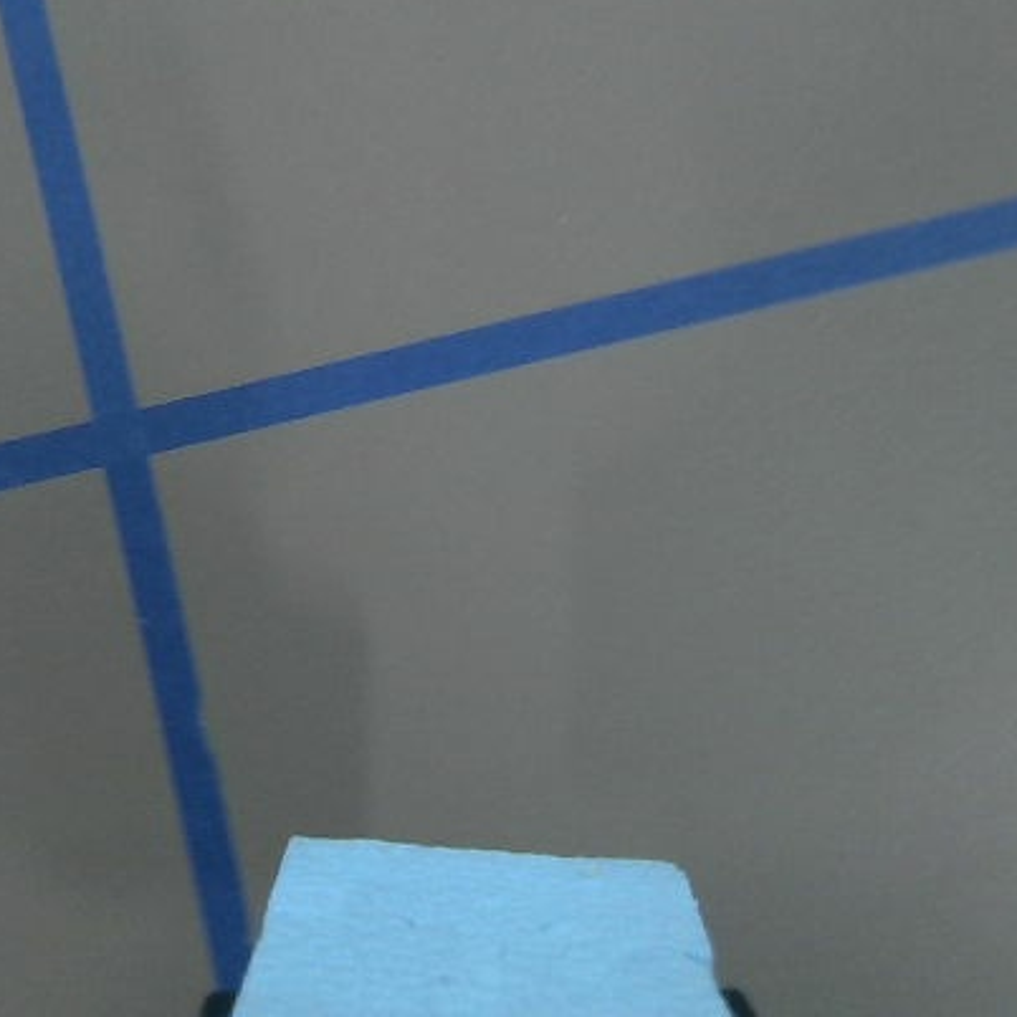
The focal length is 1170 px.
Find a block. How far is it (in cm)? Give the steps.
Location: (380, 929)
Edges: (264, 927), (702, 927)
Apparent size = 702 − 264 = 438 px
Actual size ≈ 5.6 cm
Depth = focal length × actual size ÷ apparent size = 1170 × 5.6 ÷ 438 = 15.0 cm
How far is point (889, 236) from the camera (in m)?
0.25
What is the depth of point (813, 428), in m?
0.25
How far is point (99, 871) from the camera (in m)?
0.25
